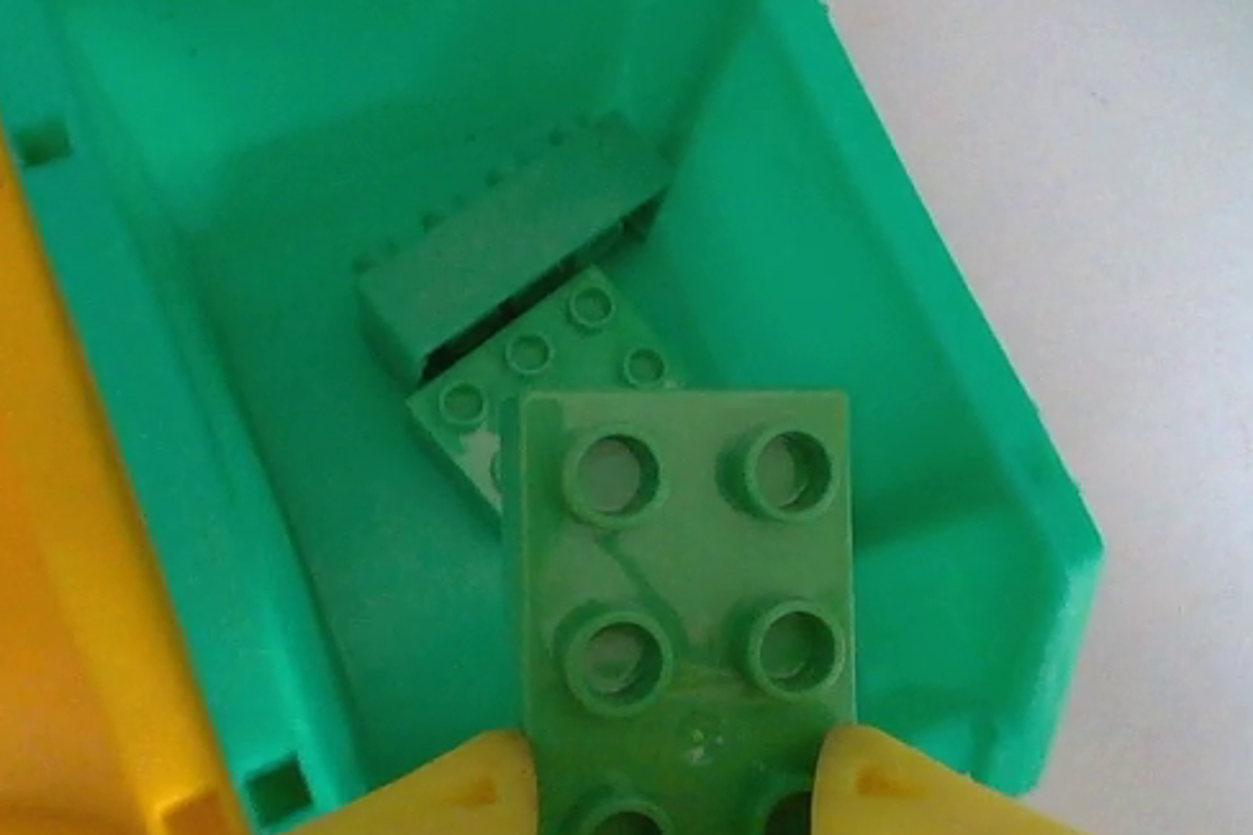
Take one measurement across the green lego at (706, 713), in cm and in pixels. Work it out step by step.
Actual size: about 2.9 cm
Edges: (524, 717), (852, 710)
Apparent size = sqrt((852 - 524)^2 + (717 - 710)^2) = 328 px
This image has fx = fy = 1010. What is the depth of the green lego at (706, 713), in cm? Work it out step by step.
Distance = focal length * actual size / apparent size = 1010 * 2.9 / 328 = 8.9 cm
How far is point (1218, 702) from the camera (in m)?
0.23
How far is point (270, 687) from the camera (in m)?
0.12
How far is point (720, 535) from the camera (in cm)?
9.0
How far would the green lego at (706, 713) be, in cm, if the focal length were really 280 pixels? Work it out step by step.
Distance = focal length * actual size / apparent size = 280 * 2.9 / 328 = 2.5 cm
